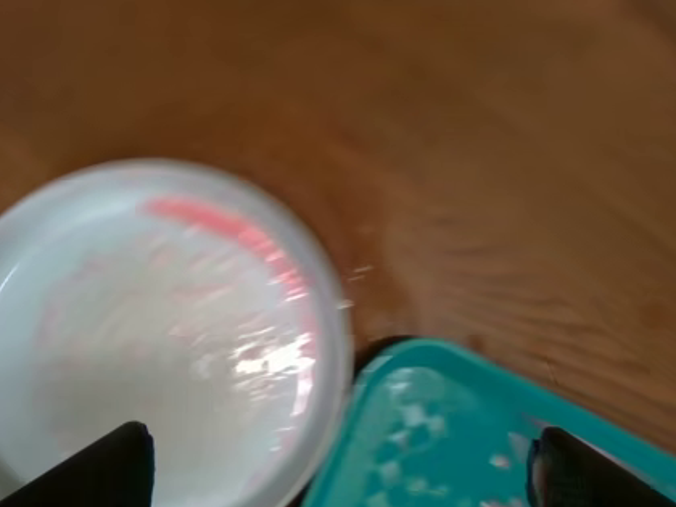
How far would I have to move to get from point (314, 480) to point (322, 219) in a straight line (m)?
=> 0.145
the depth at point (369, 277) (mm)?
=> 314
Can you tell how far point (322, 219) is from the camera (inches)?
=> 12.3
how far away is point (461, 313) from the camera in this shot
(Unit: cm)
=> 32.7
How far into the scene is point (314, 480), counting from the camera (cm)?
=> 26.7
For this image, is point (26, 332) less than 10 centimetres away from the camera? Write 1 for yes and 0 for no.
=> 0
